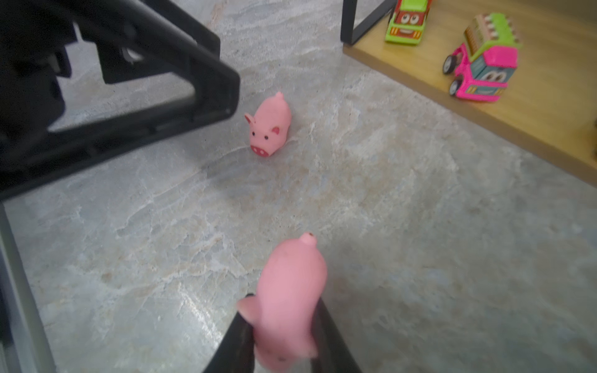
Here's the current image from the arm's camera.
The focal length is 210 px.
| closest to lens, the pink pig at 291,291 or the spot at 513,81 | the pink pig at 291,291 |
| nearer item, the spot at 407,151 vs the spot at 181,328 | the spot at 181,328 |
| the spot at 335,275 z distance from camera | 139mm |
| estimated 3D distance, the spot at 494,153 to the spot at 407,151 | 60mm |
| camera depth of the spot at 494,153 | 156mm |
| the pink pig at 291,291 to the spot at 420,142 dist | 155mm |
| the spot at 70,149 camera range | 61mm |
